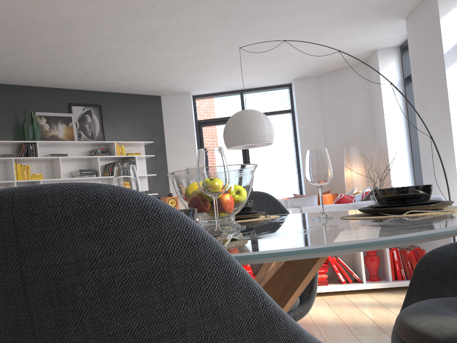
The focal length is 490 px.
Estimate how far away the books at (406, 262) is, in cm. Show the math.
Endpoints: (401, 248), (410, 279)
Real size ≈ 26.2 cm
Apparent size = √((410 − 401)² + (279 − 248)²) = 32 px
Distance from the camera = focal length × real size ÷ apparent size = 490 × 26.2 ÷ 32 = 401.2 cm
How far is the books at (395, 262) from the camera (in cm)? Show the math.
Endpoints: (392, 248), (398, 280)
Real size ≈ 27.0 cm
Apparent size = √((398 − 392)² + (280 − 248)²) = 33 px
Distance from the camera = focal length × real size ÷ apparent size = 490 × 27.0 ÷ 33 = 400.9 cm
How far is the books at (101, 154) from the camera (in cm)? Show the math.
Endpoints: (90, 154), (110, 154)
Real size ≈ 34.3 cm
Apparent size = 110 − 90 = 20 px
Distance from the camera = focal length × real size ÷ apparent size = 490 × 34.3 ÷ 20 = 840.4 cm
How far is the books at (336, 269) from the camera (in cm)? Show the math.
Endpoints: (328, 256), (344, 283)
Real size ≈ 26.9 cm
Apparent size = √((344 − 328)² + (283 − 256)²) = 31 px
Distance from the camera = focal length × real size ÷ apparent size = 490 × 26.9 ÷ 31 = 425.2 cm
